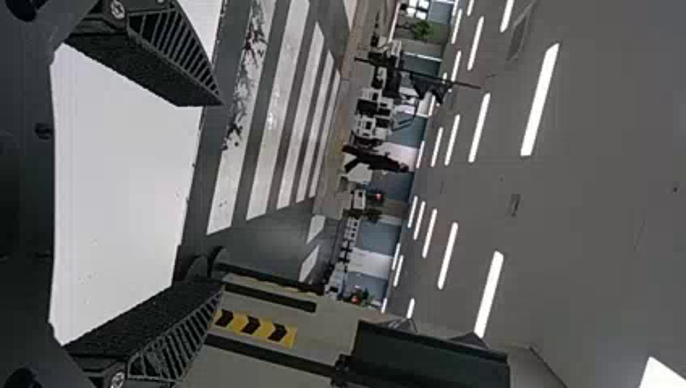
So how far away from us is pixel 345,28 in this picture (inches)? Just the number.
226.3

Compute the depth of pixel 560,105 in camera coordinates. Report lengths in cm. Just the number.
349.4

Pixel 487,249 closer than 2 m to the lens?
no

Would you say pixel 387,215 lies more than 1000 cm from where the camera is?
yes

